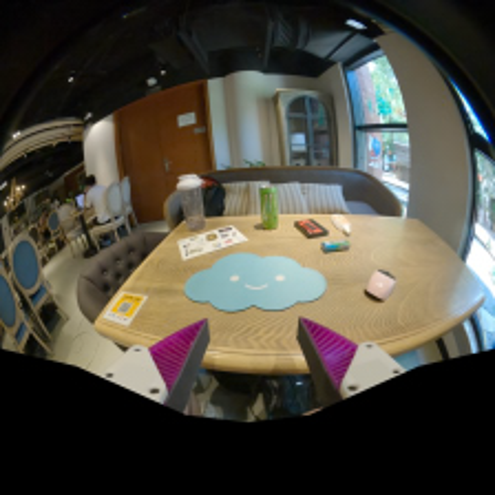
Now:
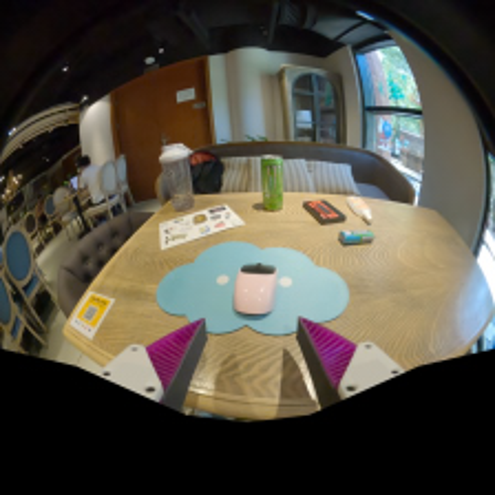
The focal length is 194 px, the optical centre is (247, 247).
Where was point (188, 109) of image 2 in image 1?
[190, 133]
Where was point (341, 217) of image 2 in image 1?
[324, 232]
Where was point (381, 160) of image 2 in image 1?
[370, 178]
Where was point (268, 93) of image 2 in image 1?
[264, 118]
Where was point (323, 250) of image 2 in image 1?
[309, 257]
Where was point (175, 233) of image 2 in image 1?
[193, 247]
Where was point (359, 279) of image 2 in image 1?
[335, 275]
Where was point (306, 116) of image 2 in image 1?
[300, 138]
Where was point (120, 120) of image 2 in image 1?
[123, 142]
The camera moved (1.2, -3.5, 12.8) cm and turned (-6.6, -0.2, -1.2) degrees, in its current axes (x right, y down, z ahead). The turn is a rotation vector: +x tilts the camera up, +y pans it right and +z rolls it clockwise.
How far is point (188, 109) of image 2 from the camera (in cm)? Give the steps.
Match in image 1: (190, 133)
Lens distortion: too large to triangulate
Depth by eye: about 234.0 cm
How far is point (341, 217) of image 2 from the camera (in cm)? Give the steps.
Match in image 1: (324, 232)
Lens distortion: too large to triangulate
Depth by eye: about 45.1 cm
